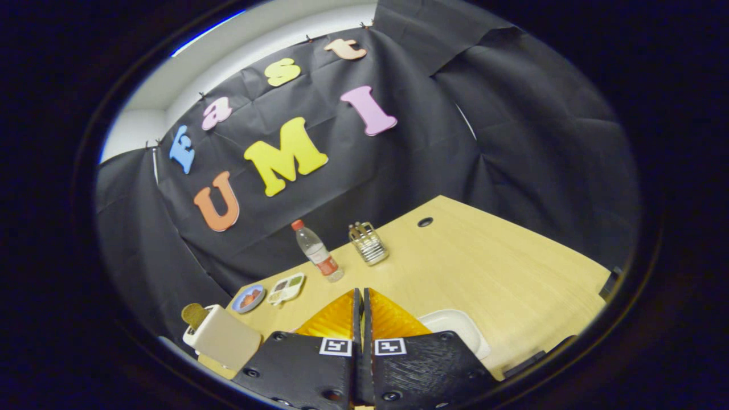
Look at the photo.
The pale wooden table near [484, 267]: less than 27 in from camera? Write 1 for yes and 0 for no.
1
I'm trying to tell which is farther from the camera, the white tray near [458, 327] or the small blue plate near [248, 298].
The small blue plate.
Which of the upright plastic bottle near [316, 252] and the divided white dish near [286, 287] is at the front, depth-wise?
The upright plastic bottle.
